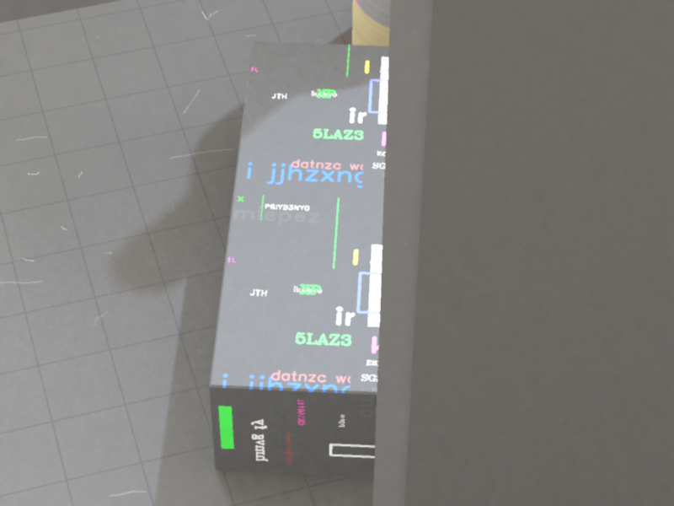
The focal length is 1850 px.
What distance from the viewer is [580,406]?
488mm

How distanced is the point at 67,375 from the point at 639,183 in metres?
0.474

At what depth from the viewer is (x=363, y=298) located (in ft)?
2.638

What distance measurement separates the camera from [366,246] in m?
0.824

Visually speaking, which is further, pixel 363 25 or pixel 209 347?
pixel 363 25

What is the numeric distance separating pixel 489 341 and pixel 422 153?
0.221ft

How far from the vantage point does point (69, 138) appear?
95.7 centimetres

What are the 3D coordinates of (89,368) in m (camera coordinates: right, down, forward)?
(-0.114, 0.054, 0.854)

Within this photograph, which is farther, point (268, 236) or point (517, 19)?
point (268, 236)

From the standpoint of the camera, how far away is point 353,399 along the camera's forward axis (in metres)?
0.772

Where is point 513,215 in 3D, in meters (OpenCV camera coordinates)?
(0.042, -0.009, 0.436)

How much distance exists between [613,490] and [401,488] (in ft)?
0.195

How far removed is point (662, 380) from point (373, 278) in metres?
0.342

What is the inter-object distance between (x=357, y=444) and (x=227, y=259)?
101 millimetres

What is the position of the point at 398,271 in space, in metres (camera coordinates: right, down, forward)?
(0.015, 0.004, 0.455)

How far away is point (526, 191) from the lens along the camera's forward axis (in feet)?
1.411

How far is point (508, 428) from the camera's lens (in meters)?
0.497

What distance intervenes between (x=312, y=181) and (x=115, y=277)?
0.371ft

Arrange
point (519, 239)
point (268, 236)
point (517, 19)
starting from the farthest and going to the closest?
point (268, 236), point (519, 239), point (517, 19)

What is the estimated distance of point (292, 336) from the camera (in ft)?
2.589

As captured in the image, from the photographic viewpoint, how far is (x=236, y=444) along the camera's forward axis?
0.800 meters

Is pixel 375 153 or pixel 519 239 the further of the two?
pixel 375 153

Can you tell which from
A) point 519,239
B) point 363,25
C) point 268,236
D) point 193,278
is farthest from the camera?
point 363,25
